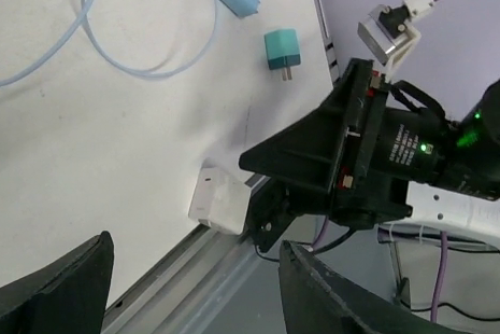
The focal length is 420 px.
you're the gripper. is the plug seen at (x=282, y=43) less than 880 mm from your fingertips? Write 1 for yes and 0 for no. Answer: 1
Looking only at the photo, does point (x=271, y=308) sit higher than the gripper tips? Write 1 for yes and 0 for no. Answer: 0
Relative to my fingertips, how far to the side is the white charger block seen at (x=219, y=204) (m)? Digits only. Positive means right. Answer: +0.011
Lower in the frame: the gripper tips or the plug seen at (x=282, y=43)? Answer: the gripper tips
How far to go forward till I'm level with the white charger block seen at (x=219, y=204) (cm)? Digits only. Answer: 18.5
